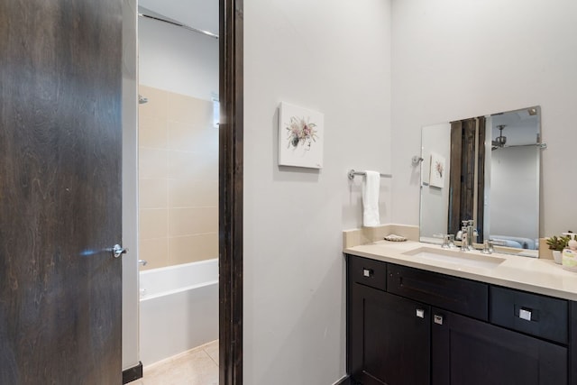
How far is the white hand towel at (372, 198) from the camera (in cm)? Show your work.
Edges: (371, 170), (370, 227)
Real size: about 37.5 cm
Apparent size = sqrt((371 - 370)^2 + (227 - 170)^2) = 57 px
Focal length: about 260 px
Depth = focal length * real size / apparent size = 260 * 37.5 / 57 = 171.1 cm
